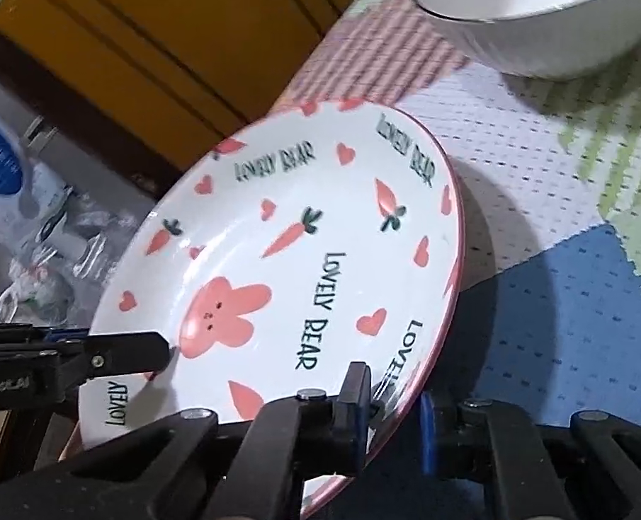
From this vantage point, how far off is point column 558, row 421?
5.8in
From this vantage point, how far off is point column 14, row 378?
7.2in
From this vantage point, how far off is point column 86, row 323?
49.4in
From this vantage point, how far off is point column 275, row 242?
9.3in
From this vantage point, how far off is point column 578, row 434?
3.2in
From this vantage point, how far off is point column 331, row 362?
7.3in
